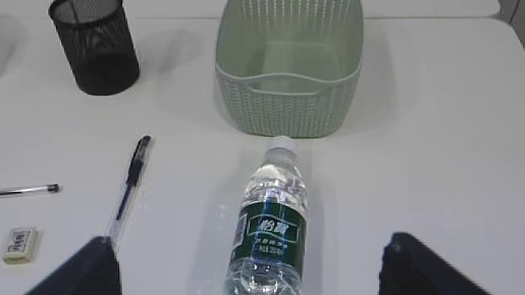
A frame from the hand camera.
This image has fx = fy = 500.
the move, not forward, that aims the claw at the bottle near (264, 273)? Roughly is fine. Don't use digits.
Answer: seventeen millimetres right, one hundred seventy-two millimetres down
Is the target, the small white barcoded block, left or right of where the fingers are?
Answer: left
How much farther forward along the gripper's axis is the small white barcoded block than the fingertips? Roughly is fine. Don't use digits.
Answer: two hundred ninety-one millimetres
